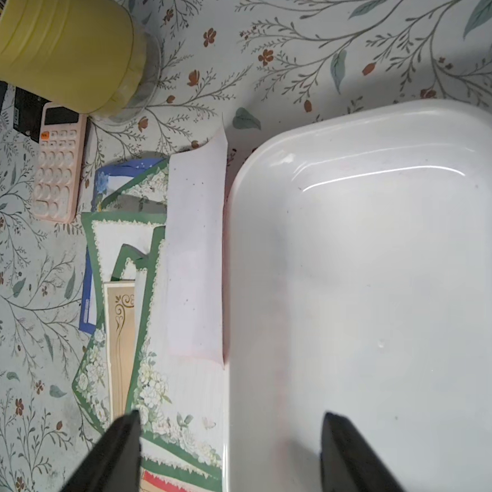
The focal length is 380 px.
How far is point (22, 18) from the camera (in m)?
0.274
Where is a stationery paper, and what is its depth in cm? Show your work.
Pixel: (197, 169)
Edges: (193, 356), (197, 149)
Size in pixels = √((197 − 193)² + (356 − 149)²) = 207 px
Actual size ≈ 14.5 cm
Depth = focal length × actual size ÷ size in pixels = 380 × 14.5 ÷ 207 = 26.6 cm
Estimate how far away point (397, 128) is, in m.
0.220
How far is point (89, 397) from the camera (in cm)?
38.8
